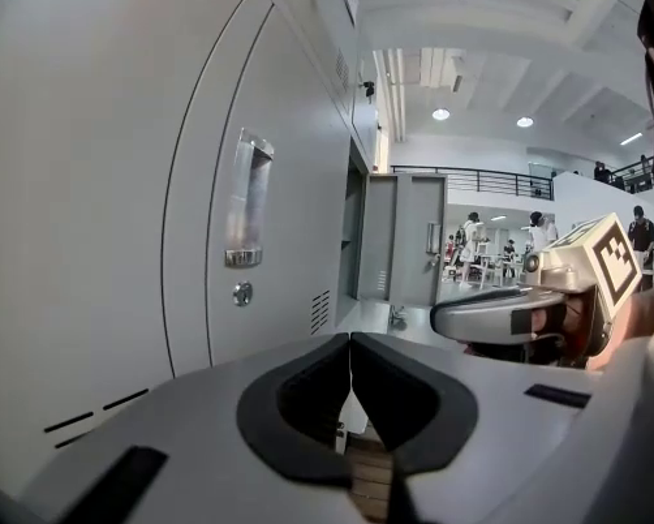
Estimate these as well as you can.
[request] please estimate depth for the spot at column 387, row 352
(Unit: mm) Roughly is fine. Just the number.
[reply] 83
[request] Is the spot at column 421, row 153 or is the spot at column 429, row 273 the farther one from the camera?
[reply] spot at column 421, row 153
[request] how far away is the spot at column 451, row 159 from the camera in this shot
(Unit: mm) Roughly is fine. Just the number.
[reply] 5339
[request] Depth of the spot at column 282, row 87 from the viewer? (Unit: mm) Roughly is fine. Just the number.
[reply] 161
[request] How far from the camera would you say the spot at column 477, row 322 is? (Unit: mm) Roughly is fine. Just the number.
[reply] 107
[request] Quick one: depth of the spot at column 180, row 120? (Unit: mm) Roughly is fine. Just the number.
[reply] 88
